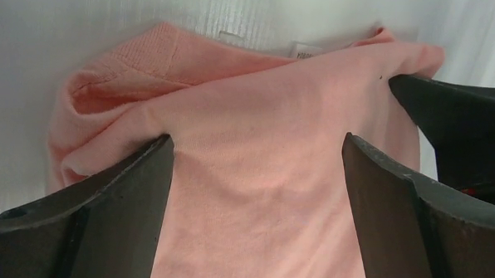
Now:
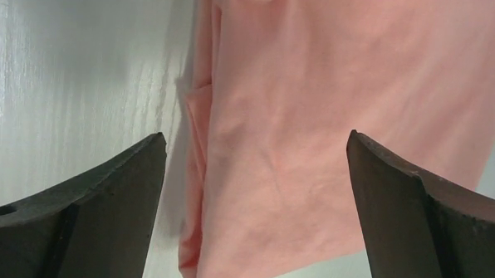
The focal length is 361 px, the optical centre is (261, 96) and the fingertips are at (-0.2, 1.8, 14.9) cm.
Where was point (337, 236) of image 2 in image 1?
out of view
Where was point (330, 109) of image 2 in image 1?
[242, 276]
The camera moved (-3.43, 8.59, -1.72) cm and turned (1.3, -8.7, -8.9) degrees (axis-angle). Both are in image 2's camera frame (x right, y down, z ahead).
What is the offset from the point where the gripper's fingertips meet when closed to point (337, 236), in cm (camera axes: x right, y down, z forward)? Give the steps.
Same point in image 1: out of view, so can't triangulate
Estimated depth: about 23.2 cm
Right of the camera = (x - centre x) * depth / focal length = (337 - 261) * 23.2 / 361 = 4.9 cm
Down from the camera = (y - centre y) * depth / focal length = (236 - 96) * 23.2 / 361 = 9.0 cm
From the fingertips = (right, down, depth) - fingertips = (4.9, 9.0, 23.2) - (-0.2, 1.8, 14.9) = (5.1, 7.2, 8.3) cm
Is that point where the fingertips would close? no
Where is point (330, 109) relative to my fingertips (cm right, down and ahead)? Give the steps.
Same point in image 1: (242, 276)
Lens distortion: small
Without the rotation = (242, 276) rotated by (-1.3, 8.7, 8.9) degrees = (268, 285)
Disparity in y = 285 - 109 = 176 px
Pixels from centre = 285 - 96 = 189 px
Depth = (focal length * move down - pixels from centre * move ahead) / disparity = (361 * 8.59 - 189 * (-1.72)) / 176 = (3100.99 - (-325.08)) / 176 = 3426.07 / 176 = 19.5 cm
Right of the camera = (x - centre x) * depth / focal length = (330 - 261) * 19.5 / 361 = 3.7 cm
Down from the camera = (y - centre y) * depth / focal length = (109 - 96) * 19.5 / 361 = 0.7 cm
From the fingertips = (right, down, depth) - fingertips = (3.7, 0.7, 19.5) - (-0.2, 1.8, 14.9) = (3.9, -1.1, 4.6) cm
Is that point where the fingertips would close? no
